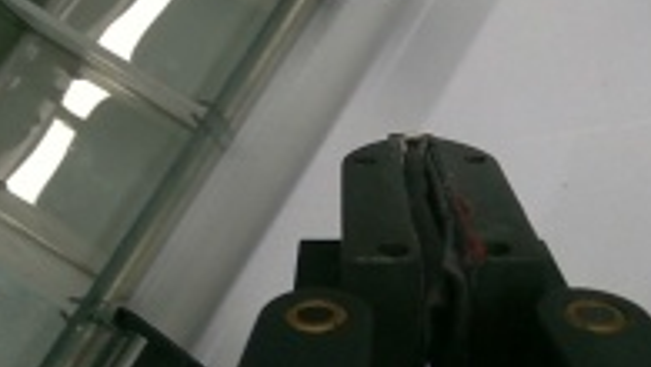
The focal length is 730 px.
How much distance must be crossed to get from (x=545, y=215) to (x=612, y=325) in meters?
0.131

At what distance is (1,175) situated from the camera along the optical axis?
193 millimetres

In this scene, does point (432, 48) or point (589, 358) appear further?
point (432, 48)

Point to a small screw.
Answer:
(402, 138)

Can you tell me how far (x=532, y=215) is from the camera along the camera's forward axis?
0.195 meters

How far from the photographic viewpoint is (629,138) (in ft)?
0.649

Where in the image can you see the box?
[18, 68]

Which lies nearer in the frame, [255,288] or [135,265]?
[135,265]

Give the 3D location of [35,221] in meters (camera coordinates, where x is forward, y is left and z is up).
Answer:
(0.192, 0.076, -0.010)

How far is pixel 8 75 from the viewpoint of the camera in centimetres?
19.5

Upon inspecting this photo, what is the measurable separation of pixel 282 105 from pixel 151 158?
0.123ft

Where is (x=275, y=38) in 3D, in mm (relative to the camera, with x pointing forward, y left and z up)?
(160, 11, 32)

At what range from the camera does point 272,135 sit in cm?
19.7

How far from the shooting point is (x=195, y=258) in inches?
7.58

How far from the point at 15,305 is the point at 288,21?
10.2 centimetres

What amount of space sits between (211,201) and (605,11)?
0.122m

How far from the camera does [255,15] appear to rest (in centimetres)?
19.9

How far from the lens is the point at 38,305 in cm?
18.9
